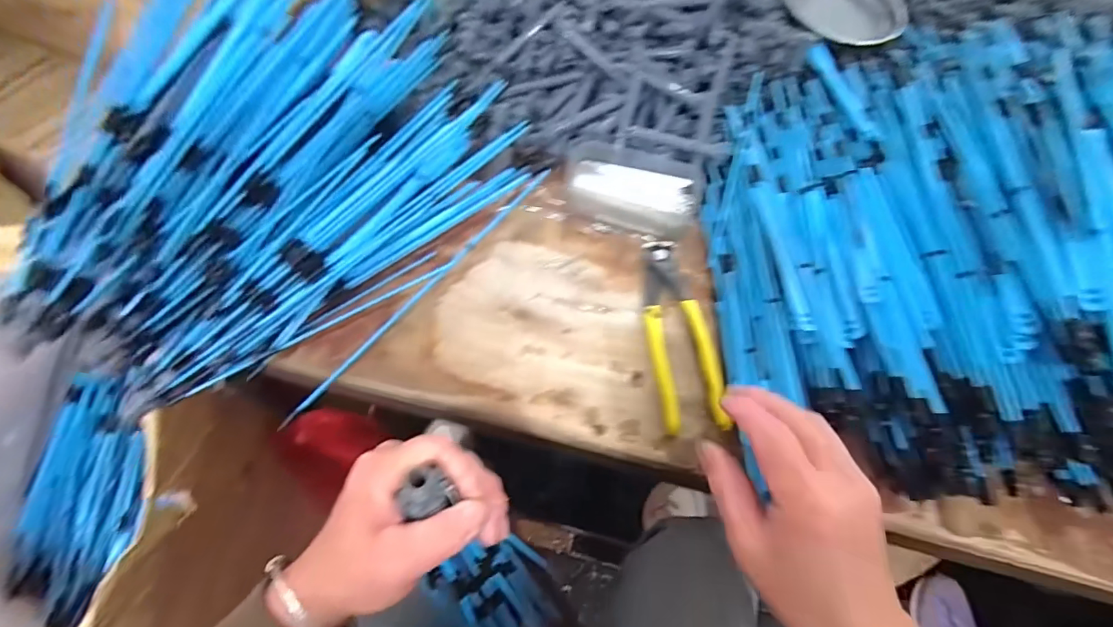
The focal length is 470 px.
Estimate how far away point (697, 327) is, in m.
0.37
